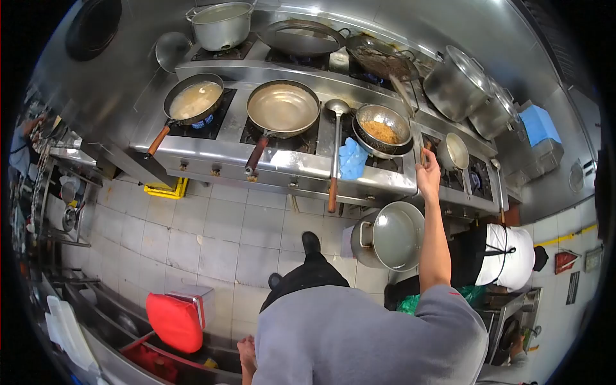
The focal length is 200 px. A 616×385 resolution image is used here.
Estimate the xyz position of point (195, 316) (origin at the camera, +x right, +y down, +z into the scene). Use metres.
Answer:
(-0.618, 0.661, 0.777)

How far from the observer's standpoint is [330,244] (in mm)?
1425

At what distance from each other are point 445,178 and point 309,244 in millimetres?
985

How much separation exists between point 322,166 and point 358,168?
140 mm

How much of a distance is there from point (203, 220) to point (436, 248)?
4.677ft

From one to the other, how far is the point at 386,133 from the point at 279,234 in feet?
3.310

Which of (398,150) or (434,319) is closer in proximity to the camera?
(434,319)

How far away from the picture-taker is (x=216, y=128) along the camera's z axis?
0.715 metres

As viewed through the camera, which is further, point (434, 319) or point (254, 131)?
point (254, 131)

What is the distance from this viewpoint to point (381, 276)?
4.623ft

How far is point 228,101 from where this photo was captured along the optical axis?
0.760 metres

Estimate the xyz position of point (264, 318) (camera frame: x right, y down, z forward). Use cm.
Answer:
(-11.7, 31.7, 41.9)

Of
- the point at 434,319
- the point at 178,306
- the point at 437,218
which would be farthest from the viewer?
the point at 178,306

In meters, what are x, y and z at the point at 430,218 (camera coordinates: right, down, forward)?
(0.300, 0.062, 0.427)

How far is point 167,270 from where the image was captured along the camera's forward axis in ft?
3.577

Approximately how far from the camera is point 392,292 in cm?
129.4

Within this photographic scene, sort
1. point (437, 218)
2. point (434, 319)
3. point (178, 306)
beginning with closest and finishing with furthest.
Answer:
point (434, 319)
point (437, 218)
point (178, 306)

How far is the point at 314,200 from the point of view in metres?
1.476

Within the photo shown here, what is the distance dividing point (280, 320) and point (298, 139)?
25.12 inches

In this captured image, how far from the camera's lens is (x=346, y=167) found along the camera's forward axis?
738 mm

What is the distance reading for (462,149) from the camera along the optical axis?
2.622 ft

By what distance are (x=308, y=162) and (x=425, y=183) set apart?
44.0 cm
